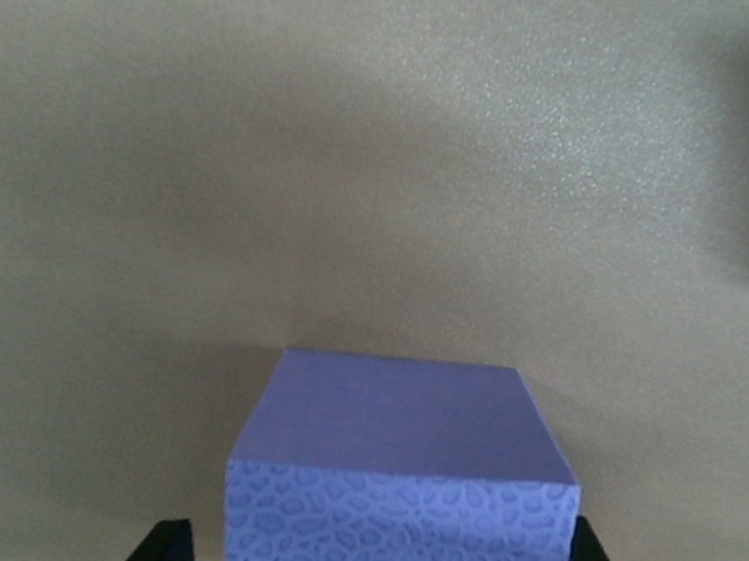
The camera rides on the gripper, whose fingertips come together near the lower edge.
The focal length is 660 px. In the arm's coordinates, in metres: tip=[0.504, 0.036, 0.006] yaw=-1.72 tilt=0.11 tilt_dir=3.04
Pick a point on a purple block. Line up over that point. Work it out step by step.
Purple block: at (398, 546)
Going straight down, the gripper lands at: (373, 534)
Offset right in the image: about 0.007 m
Offset up in the image: about 0.027 m
Image right, in the arm's axes = (cos(yaw), sin(yaw)) = (cos(-1.72), sin(-1.72)) = (-0.149, -0.989)
Image up, in the arm's axes = (-sin(yaw), cos(yaw)) = (0.989, -0.149)
Move = offset right * image right + offset up * image up = 0.007 * (-0.149, -0.989) + 0.027 * (0.989, -0.149) = (0.026, -0.011) m
Target = tip + move = (0.504, 0.036) + (0.026, -0.011) = (0.530, 0.025) m
Length of the move = sqrt(0.026^2 + (-0.011)^2) = 0.028 m
Lined up before the move (within 0.02 m)? 0.028 >= 0.02, so no
